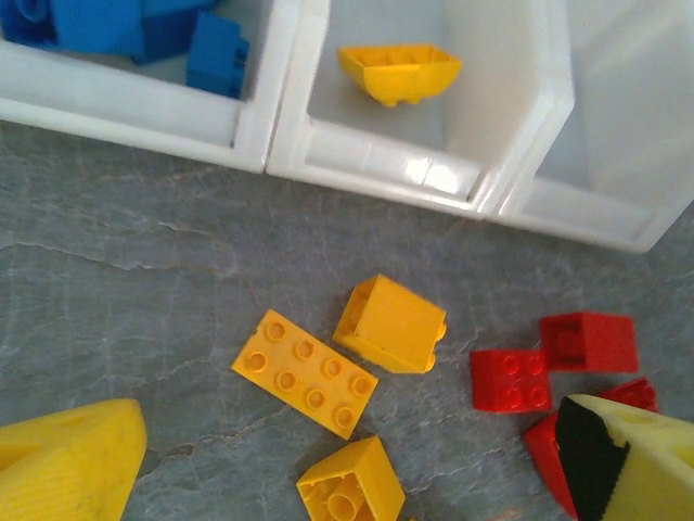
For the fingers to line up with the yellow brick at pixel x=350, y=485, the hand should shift 2 mm right.
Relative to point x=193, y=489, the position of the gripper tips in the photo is higher.
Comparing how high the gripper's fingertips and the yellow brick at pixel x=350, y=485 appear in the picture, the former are higher.
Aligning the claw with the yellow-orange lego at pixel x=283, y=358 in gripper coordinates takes 29 mm left and 53 mm down.
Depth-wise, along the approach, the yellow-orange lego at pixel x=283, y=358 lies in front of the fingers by 86 mm.
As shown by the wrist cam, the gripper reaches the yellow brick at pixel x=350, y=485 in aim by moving down.
